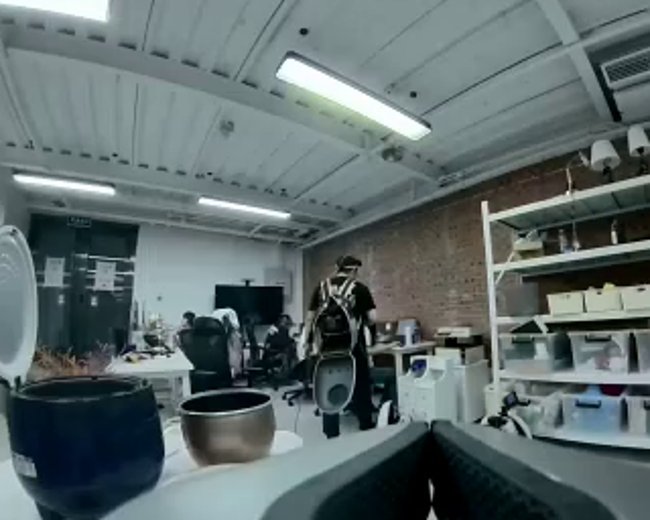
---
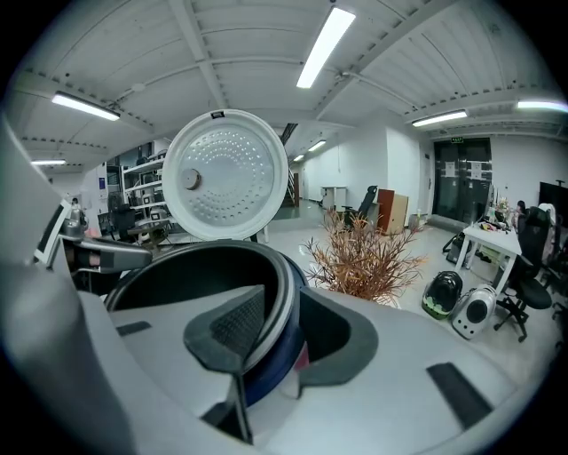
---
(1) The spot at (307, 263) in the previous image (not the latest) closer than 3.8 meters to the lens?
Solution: No
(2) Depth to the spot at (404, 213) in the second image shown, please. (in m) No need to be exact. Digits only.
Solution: 2.5
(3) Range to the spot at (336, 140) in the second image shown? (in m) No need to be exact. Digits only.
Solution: 3.8
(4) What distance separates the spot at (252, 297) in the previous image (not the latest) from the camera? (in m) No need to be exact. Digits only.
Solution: 5.3
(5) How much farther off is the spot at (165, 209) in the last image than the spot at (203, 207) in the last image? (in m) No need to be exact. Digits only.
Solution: 2.2
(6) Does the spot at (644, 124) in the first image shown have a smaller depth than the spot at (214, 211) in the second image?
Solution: No
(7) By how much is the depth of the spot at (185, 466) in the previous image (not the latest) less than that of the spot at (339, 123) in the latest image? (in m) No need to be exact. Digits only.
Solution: 2.1
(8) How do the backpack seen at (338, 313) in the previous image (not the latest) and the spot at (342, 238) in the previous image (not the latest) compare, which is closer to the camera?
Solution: backpack seen at (338, 313) in the previous image (not the latest)
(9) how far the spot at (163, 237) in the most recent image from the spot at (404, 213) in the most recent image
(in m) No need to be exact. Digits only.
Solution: 5.3
